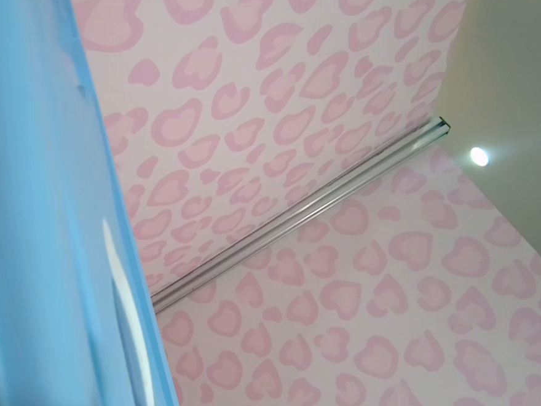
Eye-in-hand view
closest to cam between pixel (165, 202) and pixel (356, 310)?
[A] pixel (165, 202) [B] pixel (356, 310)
A
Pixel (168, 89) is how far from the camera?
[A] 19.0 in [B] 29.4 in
A
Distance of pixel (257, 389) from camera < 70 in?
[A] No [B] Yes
B
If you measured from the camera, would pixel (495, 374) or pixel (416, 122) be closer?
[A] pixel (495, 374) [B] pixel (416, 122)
A
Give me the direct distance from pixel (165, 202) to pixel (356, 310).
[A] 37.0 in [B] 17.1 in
B
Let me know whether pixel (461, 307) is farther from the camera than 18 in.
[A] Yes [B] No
A
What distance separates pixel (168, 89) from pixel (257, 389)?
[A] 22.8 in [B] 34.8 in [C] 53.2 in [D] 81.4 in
A
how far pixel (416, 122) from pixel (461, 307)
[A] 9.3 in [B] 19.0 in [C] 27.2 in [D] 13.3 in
D
